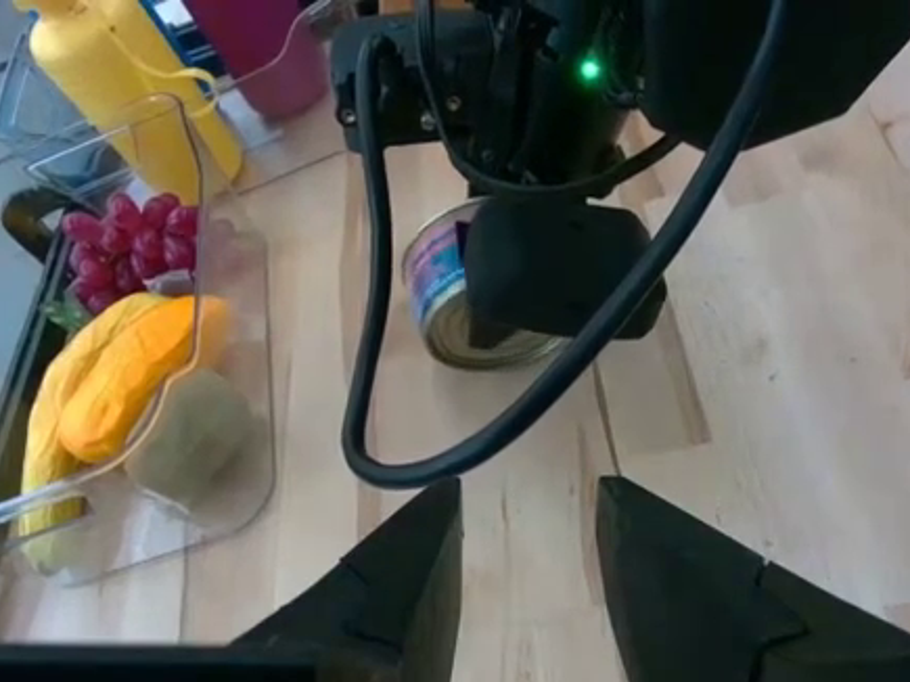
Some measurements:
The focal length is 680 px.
The left/right gap between the gripper fingers and the blue-and-red labelled can at column 434, row 264 measures 2.7 cm to the left.
In the wrist view, the vertical jog that puts the tool tip in line with the fruit at column 80, row 226 is 0.4 cm up.
In the gripper's forward direction, the gap from the tips to the fruit at column 80, row 226 measures 33.3 cm.
The left/right gap between the gripper fingers and the fruit at column 80, row 226 measures 25.6 cm to the left.
In the gripper's forward direction, the gap from the tips to the blue-and-red labelled can at column 434, row 264 measures 21.2 cm.
